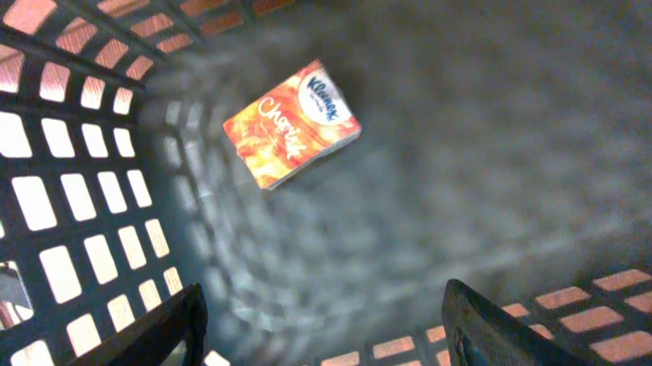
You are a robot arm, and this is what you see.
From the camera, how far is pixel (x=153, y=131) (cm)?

23.8 cm

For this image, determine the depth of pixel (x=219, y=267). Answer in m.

0.241 m

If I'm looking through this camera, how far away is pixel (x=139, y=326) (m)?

0.069 m

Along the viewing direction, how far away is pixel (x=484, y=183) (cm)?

22.4 cm

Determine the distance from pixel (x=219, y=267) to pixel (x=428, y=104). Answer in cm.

18.9 cm

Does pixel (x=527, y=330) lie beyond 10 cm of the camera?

no

